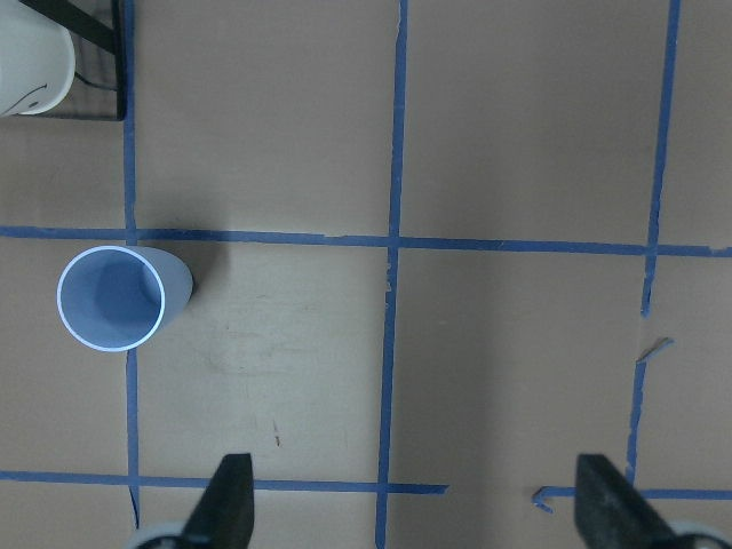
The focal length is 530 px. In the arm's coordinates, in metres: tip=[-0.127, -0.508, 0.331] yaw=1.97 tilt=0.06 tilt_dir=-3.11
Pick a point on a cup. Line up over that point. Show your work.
Cup: pixel (118, 292)
Spot straight below the gripper: (378, 316)
Error right in the picture ≈ -0.226 m
Error up in the picture ≈ 0.030 m
Picture right, in the arm's axes = (cos(yaw), sin(yaw)) = (cos(1.97), sin(1.97)) = (-0.389, 0.921)
Picture up, in the arm's axes = (-sin(yaw), cos(yaw)) = (-0.921, -0.389)
Move = error right × picture right + error up × picture up = -0.226 × (-0.389, 0.921) + 0.030 × (-0.921, -0.389) = (0.060, -0.220) m
New position = tip + move = (-0.127, -0.508) + (0.060, -0.220) = (-0.067, -0.728) m
Length of the move = √(0.060² + (-0.220)²) = 0.228 m
Lined up before moving (within 0.02 m)? 0.228 ≥ 0.02, so no
